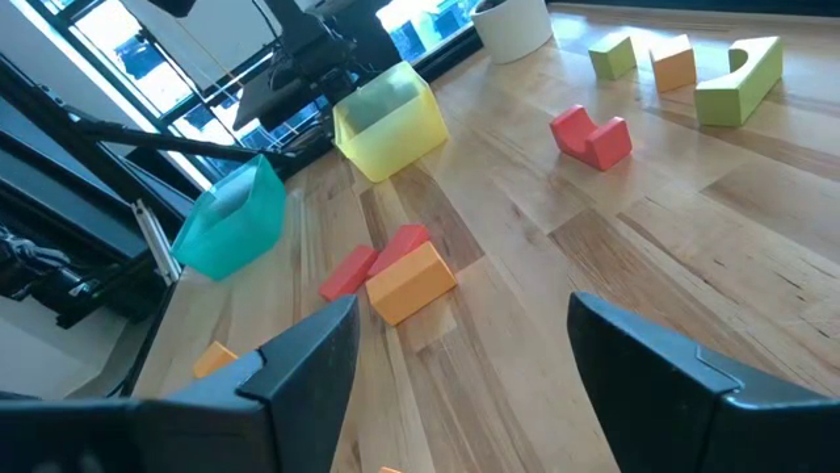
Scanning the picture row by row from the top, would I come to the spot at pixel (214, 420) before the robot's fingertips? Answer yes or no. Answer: No.
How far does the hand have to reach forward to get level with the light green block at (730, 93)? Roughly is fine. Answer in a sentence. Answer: Along where the gripper points, the separation between its tips and the light green block at (730, 93) is 20 cm.
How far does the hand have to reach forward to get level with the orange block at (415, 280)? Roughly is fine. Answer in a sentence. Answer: Along where the gripper points, the separation between its tips and the orange block at (415, 280) is 19 cm.
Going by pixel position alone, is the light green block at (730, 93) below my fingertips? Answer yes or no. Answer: No.
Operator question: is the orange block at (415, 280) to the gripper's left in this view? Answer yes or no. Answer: Yes.
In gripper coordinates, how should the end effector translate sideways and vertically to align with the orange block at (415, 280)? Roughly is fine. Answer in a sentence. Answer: Move the gripper 2 cm to the left and 8 cm down.
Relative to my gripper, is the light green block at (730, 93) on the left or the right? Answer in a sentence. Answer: Aligning the TCP with the light green block at (730, 93) requires a shift to the right.
